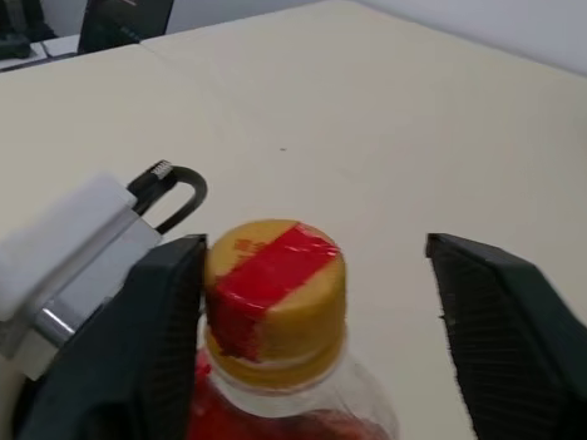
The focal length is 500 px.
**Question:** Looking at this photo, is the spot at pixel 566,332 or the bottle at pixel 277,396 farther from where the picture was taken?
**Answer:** The bottle at pixel 277,396, I'd say.

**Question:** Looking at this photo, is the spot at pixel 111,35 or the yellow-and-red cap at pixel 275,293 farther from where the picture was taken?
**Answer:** The spot at pixel 111,35, I'd say.

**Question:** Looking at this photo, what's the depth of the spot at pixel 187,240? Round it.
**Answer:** Its depth is about 10 centimeters.

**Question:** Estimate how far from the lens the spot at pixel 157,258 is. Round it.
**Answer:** Approximately 9 centimeters.

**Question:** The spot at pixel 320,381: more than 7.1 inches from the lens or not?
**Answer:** No

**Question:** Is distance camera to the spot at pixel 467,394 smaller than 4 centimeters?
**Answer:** No

